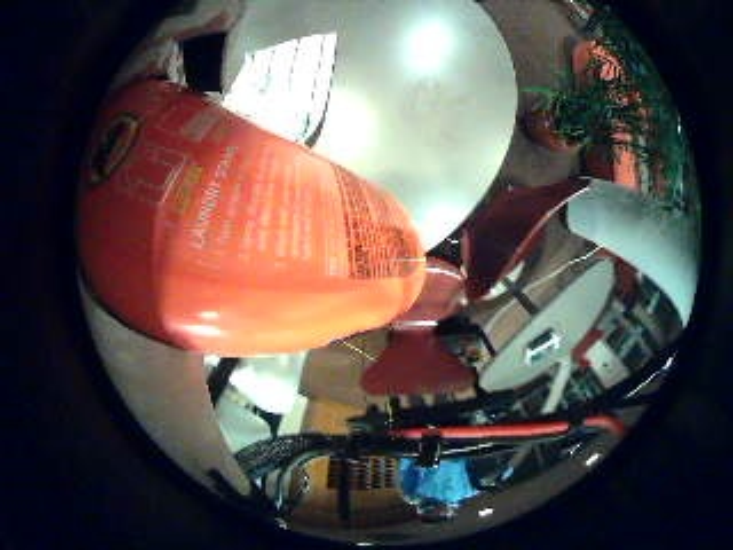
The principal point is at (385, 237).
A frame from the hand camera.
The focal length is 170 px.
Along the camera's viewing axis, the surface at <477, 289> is 42.3 cm out.
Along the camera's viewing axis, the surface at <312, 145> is 26.9 cm out.
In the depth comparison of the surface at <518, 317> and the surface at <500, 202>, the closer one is the surface at <500, 202>.
